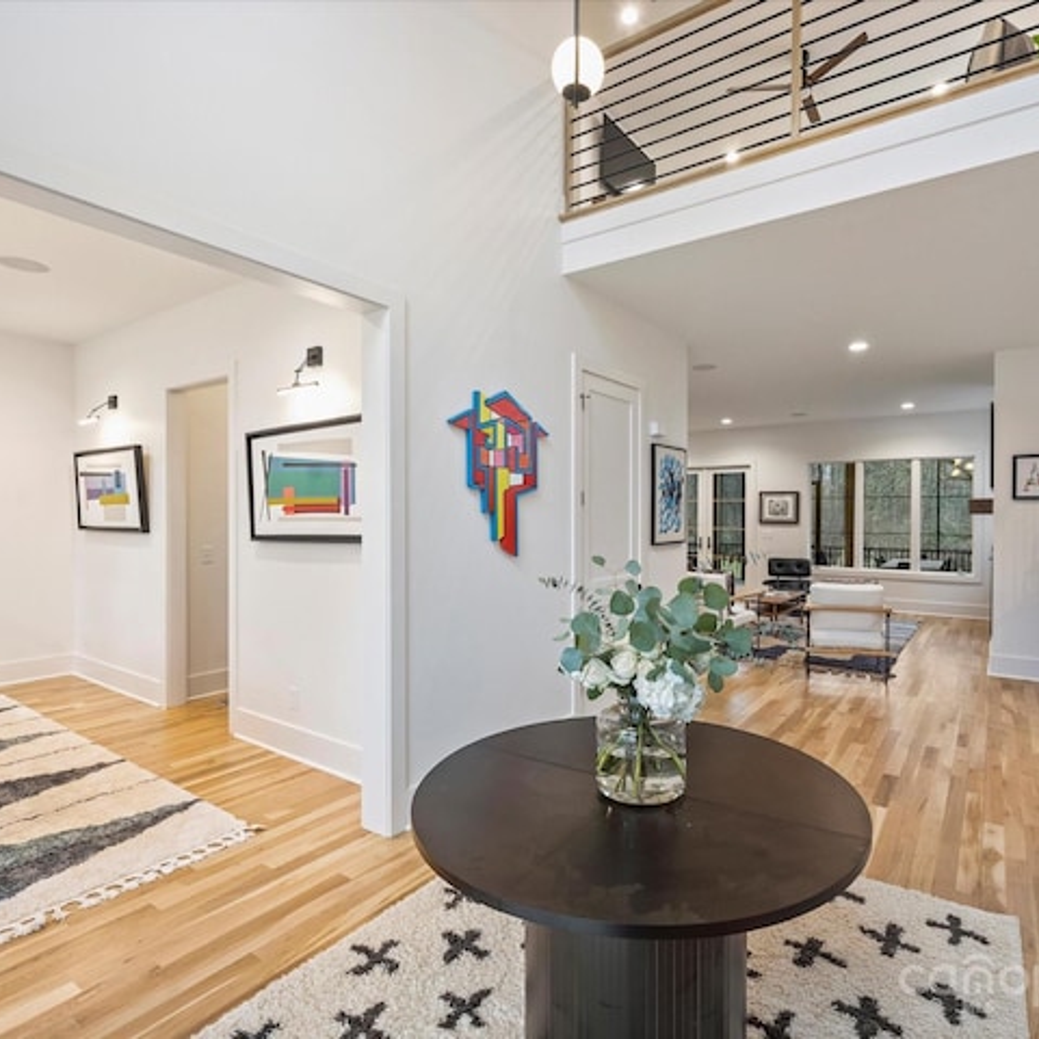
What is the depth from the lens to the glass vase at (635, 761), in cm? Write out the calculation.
Opposite edges: (640, 708), (640, 806)
Real span across the line of sight ≈ 21.4 cm
Span in the image = 806 − 708 = 98 px
Focal length ≈ 640 px
Distance = focal length × real span ÷ span in the image = 640 × 21.4 ÷ 98 = 139.8 cm
